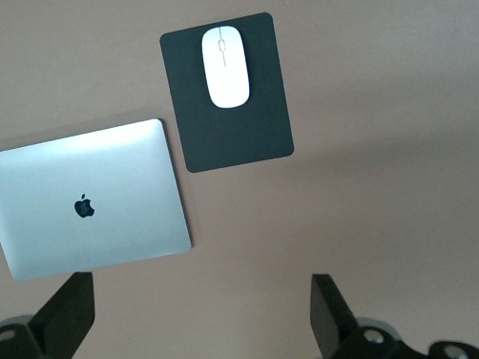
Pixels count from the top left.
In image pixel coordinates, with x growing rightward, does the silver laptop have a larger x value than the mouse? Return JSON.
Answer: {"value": "no"}
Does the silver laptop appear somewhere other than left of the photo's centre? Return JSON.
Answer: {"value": "no"}
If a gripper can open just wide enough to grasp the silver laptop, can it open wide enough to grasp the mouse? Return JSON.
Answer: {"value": "yes"}
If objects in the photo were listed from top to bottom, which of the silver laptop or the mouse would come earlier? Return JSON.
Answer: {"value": "the mouse"}
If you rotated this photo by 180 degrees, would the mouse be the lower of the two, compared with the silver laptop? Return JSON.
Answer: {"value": "yes"}
